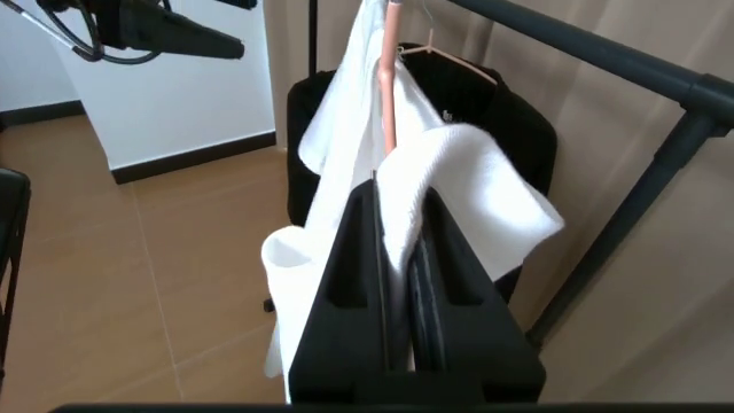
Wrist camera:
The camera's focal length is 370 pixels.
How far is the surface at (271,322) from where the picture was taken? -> 51.6 in
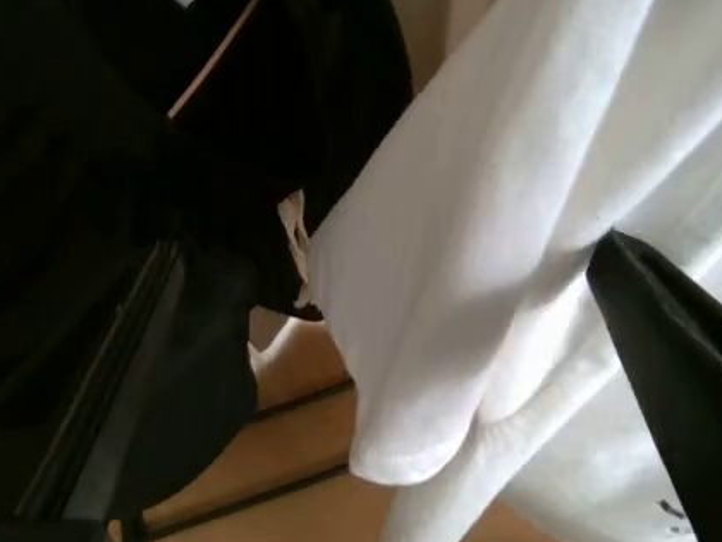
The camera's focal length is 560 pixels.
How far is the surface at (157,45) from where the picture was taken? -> 12.1 in
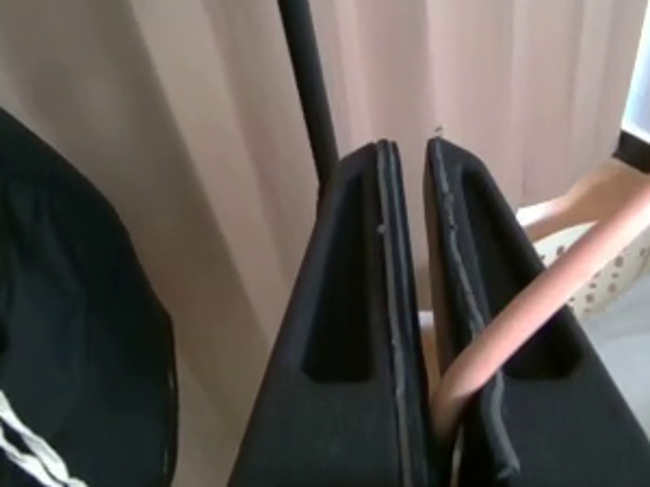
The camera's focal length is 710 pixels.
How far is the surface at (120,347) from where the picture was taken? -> 23.5 in
